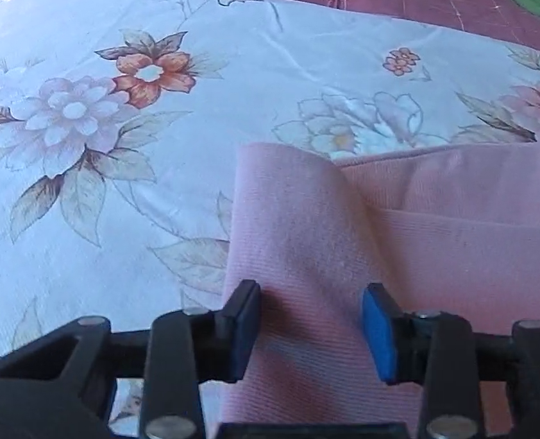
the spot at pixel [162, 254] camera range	19.3 cm.
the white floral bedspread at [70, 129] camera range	23.9 cm.
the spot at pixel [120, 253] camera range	19.2 cm.
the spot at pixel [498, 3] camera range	116.0 cm.
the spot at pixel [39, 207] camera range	20.3 cm.
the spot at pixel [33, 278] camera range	17.8 cm.
